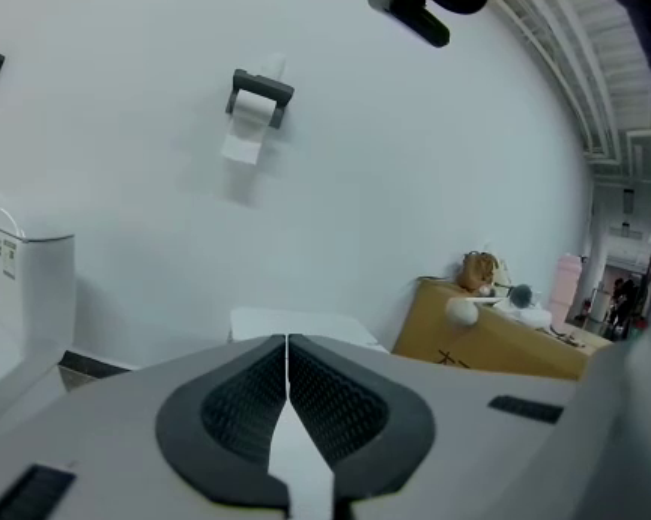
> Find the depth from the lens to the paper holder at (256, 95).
47.0 cm
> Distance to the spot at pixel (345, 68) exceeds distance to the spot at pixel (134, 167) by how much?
15.1 cm
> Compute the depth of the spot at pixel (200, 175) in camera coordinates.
55.5 cm
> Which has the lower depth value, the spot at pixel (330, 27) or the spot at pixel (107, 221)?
the spot at pixel (107, 221)
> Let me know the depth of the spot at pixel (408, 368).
8.4 cm
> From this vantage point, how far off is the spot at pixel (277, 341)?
10.2 cm
